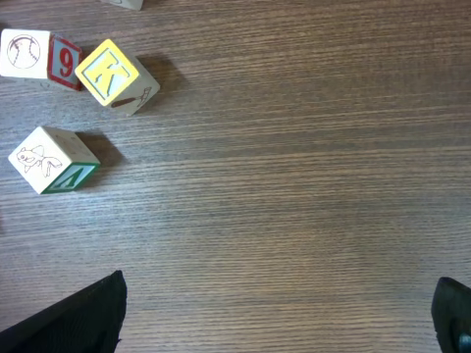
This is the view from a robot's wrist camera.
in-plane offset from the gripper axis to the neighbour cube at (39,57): left 14.6cm, up 5.7cm
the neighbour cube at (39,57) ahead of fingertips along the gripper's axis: 13.0cm
